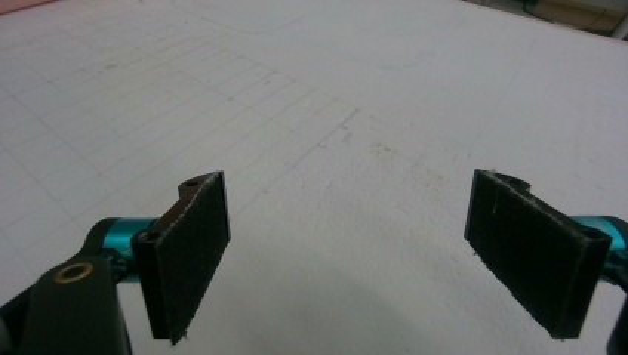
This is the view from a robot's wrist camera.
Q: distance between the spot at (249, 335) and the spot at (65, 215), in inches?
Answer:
4.4
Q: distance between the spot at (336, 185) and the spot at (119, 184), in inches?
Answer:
4.6
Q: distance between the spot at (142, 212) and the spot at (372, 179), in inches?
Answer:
4.7
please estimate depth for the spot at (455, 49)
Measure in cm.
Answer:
29.1
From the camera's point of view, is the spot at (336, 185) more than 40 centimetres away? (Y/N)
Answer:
N.
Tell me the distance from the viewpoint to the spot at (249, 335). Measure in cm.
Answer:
12.2
